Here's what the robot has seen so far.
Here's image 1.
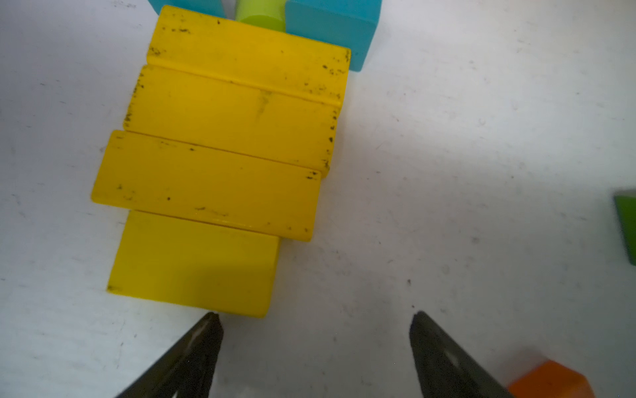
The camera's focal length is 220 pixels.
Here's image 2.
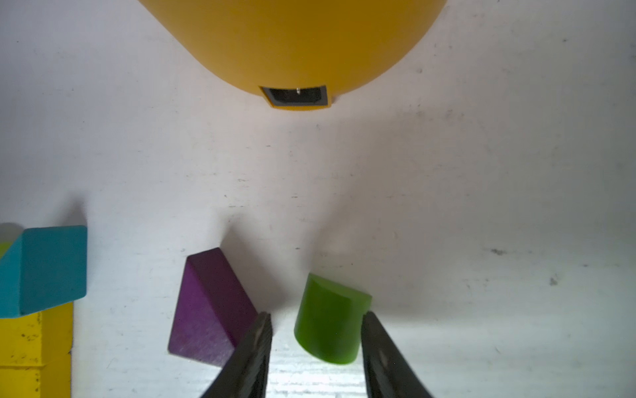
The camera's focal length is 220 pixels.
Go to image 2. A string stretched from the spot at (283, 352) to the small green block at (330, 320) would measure 4.3 centimetres.
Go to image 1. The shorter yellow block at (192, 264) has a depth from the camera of 8.7 centimetres.
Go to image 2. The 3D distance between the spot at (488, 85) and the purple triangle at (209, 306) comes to 17.7 centimetres.
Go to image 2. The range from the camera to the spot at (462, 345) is 11.6 centimetres.
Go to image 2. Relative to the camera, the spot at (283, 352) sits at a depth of 12.4 centimetres.
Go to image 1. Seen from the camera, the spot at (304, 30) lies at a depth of 10.3 centimetres.
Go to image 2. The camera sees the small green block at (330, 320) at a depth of 10.2 centimetres.
